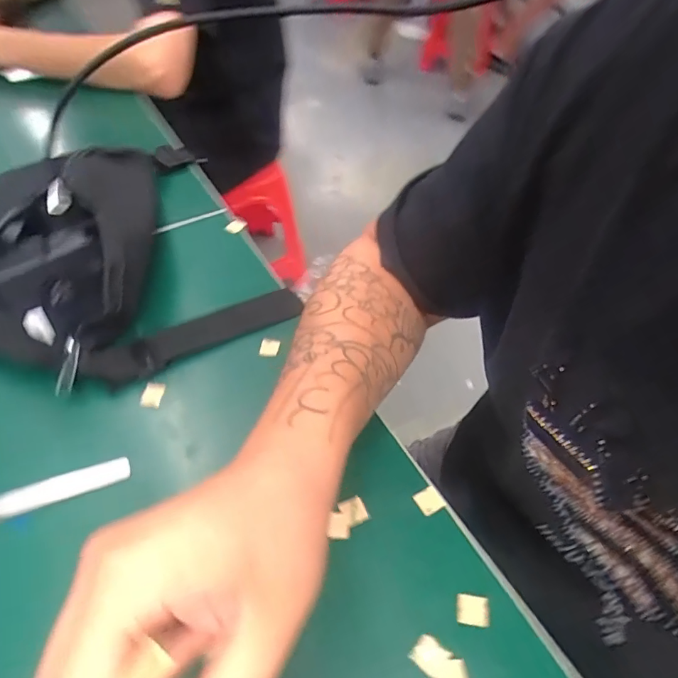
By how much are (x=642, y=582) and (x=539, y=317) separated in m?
0.15

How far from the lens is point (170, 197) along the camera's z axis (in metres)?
0.51

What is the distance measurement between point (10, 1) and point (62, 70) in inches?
15.46

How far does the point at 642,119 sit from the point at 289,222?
1.27 metres

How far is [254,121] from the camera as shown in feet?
3.49

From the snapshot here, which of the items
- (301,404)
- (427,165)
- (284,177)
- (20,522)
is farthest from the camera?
(427,165)

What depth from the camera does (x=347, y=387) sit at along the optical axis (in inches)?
10.05

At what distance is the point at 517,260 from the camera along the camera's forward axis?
25.5 centimetres

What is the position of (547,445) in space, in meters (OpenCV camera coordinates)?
(0.108, 0.055, 0.243)

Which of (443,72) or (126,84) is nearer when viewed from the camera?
(126,84)

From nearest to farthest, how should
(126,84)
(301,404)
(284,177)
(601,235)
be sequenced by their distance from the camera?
(601,235)
(301,404)
(126,84)
(284,177)

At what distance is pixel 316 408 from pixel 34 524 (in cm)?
22.3

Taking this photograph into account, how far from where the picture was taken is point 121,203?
0.45 metres

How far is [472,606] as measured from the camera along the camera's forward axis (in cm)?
27.8

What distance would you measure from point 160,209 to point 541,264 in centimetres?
40.1

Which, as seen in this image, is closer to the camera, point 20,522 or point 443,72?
point 20,522

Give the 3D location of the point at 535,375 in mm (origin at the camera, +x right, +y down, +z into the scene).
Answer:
(101, 19, 239)

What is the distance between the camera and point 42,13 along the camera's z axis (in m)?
1.09

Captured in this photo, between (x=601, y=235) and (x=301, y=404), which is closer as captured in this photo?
(x=601, y=235)

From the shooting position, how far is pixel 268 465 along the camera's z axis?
203mm

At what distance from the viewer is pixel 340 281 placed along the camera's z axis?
0.33 meters

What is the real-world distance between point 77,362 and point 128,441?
0.232 ft

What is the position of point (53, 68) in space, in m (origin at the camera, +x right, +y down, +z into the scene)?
(-0.499, -0.473, 0.818)
